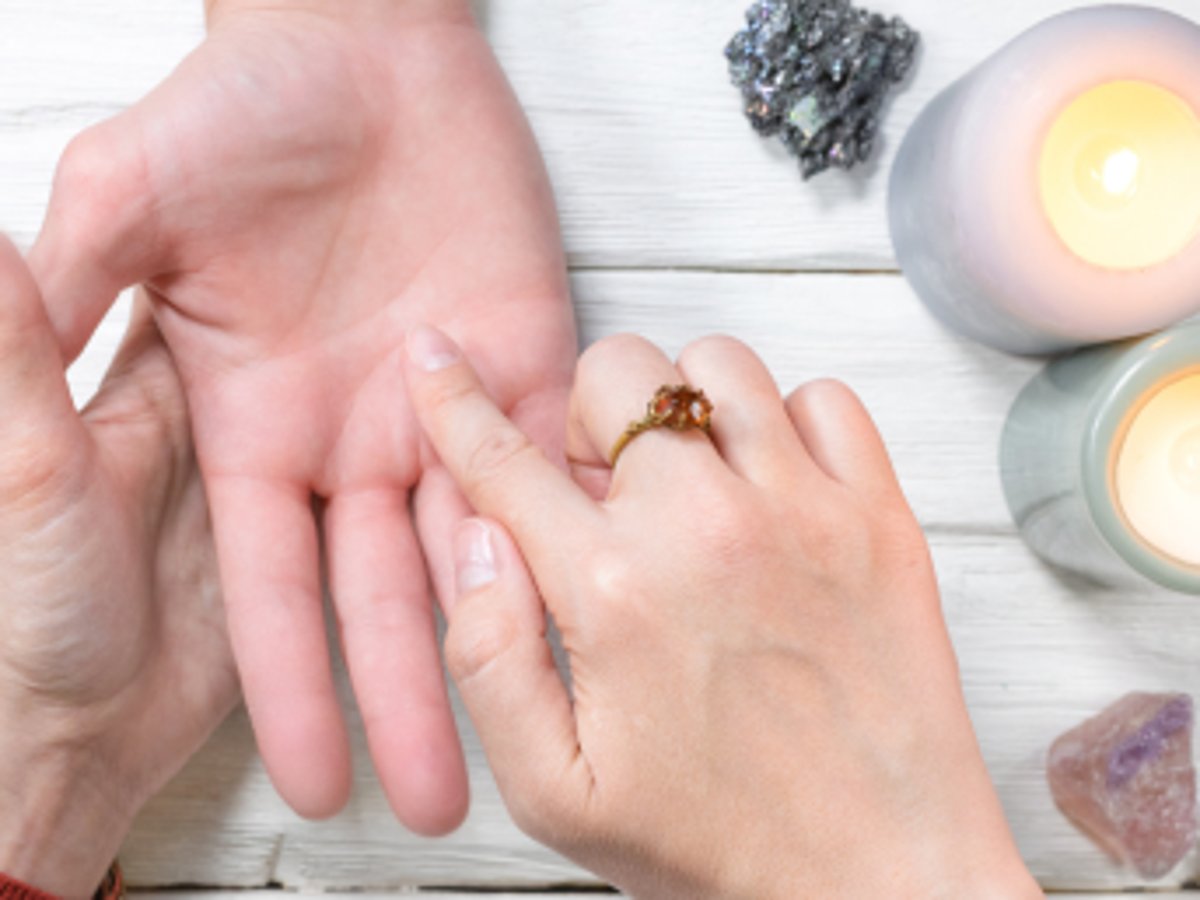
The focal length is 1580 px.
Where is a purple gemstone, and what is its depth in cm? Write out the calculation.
Pixel: (1131, 782)
Edges: (1117, 702), (1149, 877)
Size in pixels = sqrt((1149 - 1117)**2 + (877 - 702)**2) = 178 px
Actual size ~ 4.2 cm
Distance from the camera = focal length * actual size / size in pixels = 1580 * 4.2 / 178 = 37.3 cm
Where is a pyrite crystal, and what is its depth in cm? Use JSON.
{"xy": [820, 71], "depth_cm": 38.3}
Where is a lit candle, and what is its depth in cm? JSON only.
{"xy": [1086, 183], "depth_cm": 34.9}
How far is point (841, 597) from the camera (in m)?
0.304
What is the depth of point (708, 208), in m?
0.396
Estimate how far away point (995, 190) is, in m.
0.345
